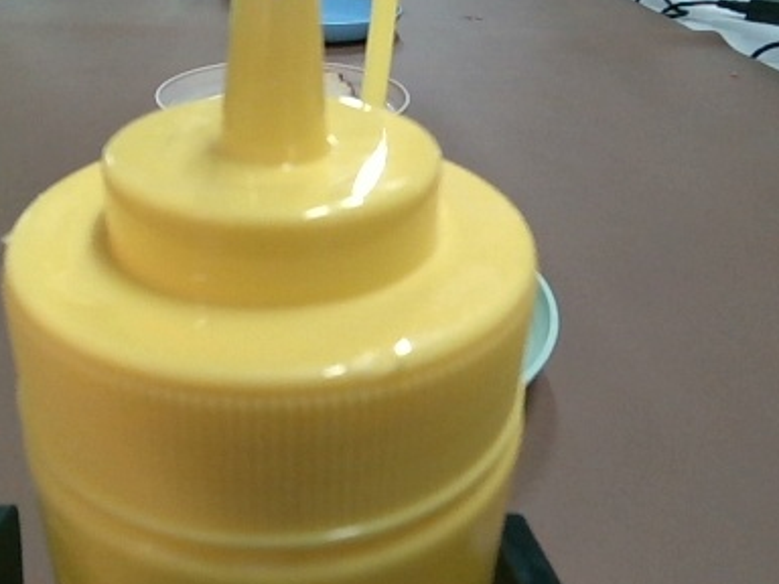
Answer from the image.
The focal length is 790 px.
Along the camera's viewing axis, the yellow squeeze bottle at (268, 307) is three inches out.
